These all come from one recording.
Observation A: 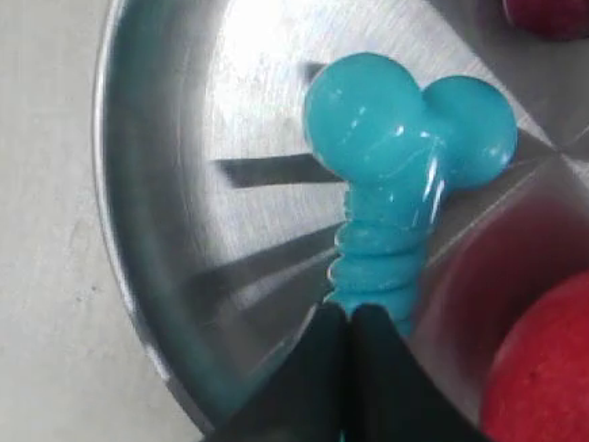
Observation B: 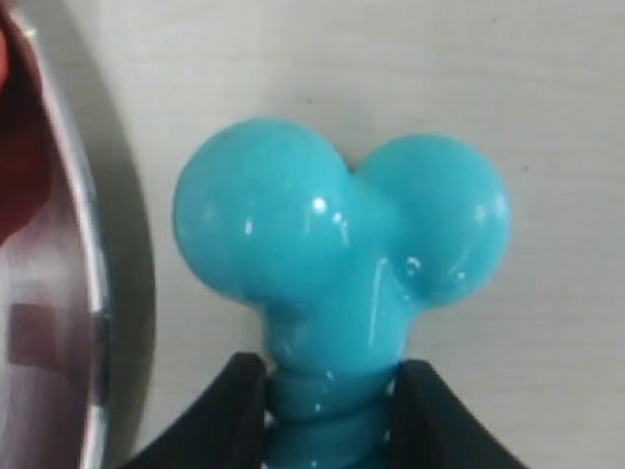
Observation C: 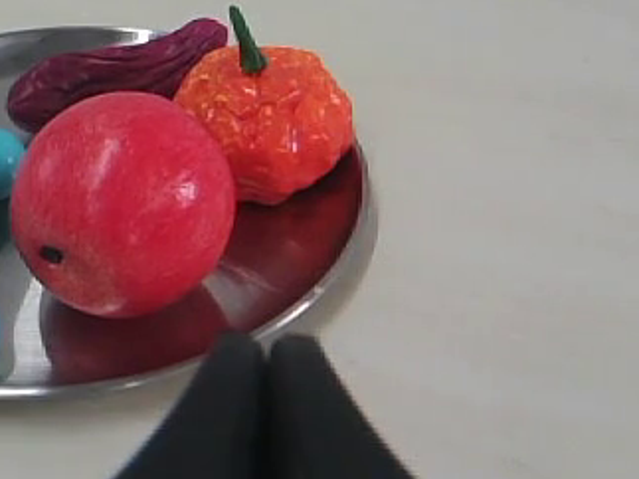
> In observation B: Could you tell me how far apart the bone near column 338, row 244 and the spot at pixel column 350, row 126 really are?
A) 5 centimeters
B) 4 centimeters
B
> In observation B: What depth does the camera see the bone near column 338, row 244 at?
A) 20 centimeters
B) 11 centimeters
B
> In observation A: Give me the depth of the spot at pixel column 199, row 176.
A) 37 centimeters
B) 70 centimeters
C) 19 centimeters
C
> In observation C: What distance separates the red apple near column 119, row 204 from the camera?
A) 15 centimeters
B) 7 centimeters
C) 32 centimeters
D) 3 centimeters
C
